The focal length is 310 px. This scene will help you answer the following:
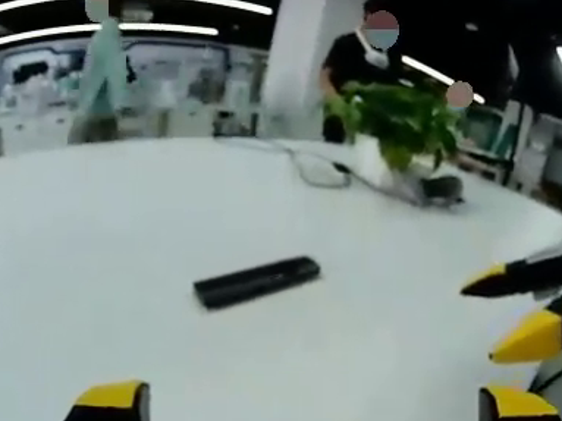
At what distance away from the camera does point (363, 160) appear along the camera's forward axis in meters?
0.841

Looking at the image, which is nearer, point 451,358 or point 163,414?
point 163,414

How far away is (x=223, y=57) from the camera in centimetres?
407.2

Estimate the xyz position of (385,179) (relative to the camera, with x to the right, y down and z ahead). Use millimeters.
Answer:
(270, -83, 777)

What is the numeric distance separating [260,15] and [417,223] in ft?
14.983

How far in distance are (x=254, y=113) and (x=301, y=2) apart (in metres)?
1.455

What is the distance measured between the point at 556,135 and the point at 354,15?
10.012 feet

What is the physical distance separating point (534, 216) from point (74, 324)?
1.322 meters

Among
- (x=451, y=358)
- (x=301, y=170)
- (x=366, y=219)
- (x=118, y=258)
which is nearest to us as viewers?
(x=451, y=358)

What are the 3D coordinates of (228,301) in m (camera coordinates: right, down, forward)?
(-0.055, 0.091, 0.302)

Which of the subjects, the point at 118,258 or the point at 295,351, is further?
the point at 118,258

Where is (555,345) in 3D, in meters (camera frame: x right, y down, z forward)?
(0.187, 0.091, 0.136)

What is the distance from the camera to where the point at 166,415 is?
0.571 ft

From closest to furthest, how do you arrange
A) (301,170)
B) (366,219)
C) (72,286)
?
(72,286) → (366,219) → (301,170)

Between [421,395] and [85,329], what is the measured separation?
306mm

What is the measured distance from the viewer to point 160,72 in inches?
152.84

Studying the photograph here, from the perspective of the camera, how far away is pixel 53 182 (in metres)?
0.556

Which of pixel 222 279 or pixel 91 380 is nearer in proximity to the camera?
pixel 91 380

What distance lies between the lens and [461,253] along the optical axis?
0.491 meters

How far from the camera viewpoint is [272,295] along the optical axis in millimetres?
327

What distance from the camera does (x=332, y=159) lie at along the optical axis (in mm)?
1079

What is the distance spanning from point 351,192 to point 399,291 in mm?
398

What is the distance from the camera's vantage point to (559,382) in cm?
19.2
